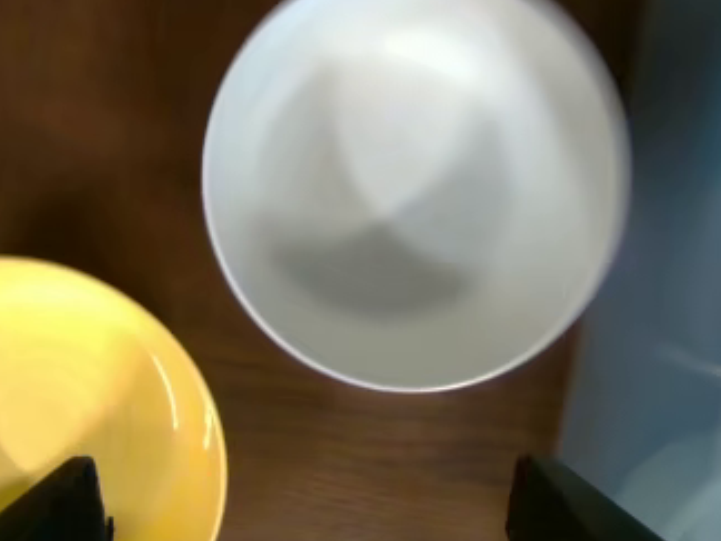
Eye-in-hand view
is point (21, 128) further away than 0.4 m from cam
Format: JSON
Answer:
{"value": false}
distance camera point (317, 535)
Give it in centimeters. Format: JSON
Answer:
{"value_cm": 25.2}
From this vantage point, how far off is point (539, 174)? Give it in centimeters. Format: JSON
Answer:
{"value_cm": 24.3}
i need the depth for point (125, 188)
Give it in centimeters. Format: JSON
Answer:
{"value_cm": 23.0}
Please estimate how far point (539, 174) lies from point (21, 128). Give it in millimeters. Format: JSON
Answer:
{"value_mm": 170}
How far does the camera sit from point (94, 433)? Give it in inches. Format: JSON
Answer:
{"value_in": 9.2}
